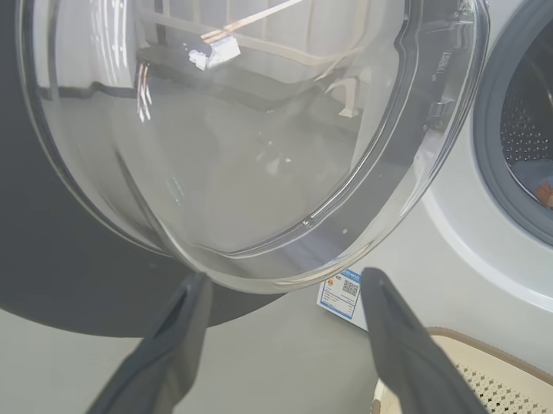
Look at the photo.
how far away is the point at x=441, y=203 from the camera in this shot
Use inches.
About 18.8 inches.

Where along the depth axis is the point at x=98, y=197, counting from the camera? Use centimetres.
Roughly 20.0 centimetres.

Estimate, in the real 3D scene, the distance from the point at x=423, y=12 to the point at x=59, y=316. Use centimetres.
Roughly 30.2 centimetres.

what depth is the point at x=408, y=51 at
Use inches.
The point at x=408, y=51 sits about 10.7 inches away.

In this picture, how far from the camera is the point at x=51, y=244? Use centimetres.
Around 20.2 centimetres.

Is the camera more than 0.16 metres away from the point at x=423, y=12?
yes

